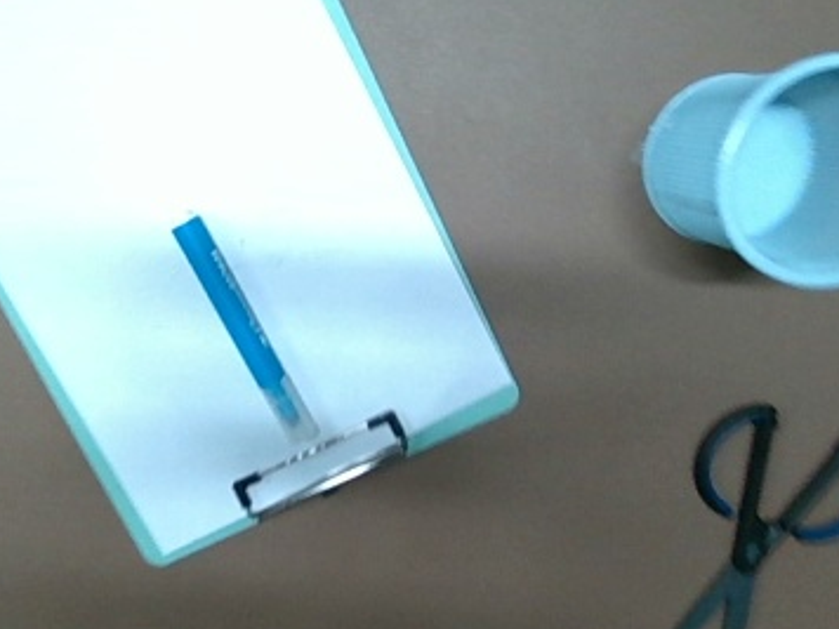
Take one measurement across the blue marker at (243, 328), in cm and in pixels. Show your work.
True span: about 12.9 cm
Endpoints: (186, 223), (305, 440)
Span in pixels = sqrt((305 - 186)^2 + (440 - 223)^2) = 247 px
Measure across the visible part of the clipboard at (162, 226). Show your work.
True span: about 22.1 cm
Endpoints: (3, 306), (389, 113)
Span in pixels = sqrt((389 - 3)^2 + (306 - 113)^2) = 432 px
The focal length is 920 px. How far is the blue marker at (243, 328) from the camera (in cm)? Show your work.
Depth = focal length * true span / span in pixels = 920 * 12.9 / 247 = 48.0 cm
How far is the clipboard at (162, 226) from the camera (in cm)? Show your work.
Depth = focal length * true span / span in pixels = 920 * 22.1 / 432 = 47.1 cm
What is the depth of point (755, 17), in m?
0.430
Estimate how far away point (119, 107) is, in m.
0.450
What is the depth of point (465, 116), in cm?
44.6
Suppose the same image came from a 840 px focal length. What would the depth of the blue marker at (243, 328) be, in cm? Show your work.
Depth = focal length * true span / span in pixels = 840 * 12.9 / 247 = 43.9 cm
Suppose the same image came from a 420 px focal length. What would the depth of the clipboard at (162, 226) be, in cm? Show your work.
Depth = focal length * true span / span in pixels = 420 * 22.1 / 432 = 21.5 cm
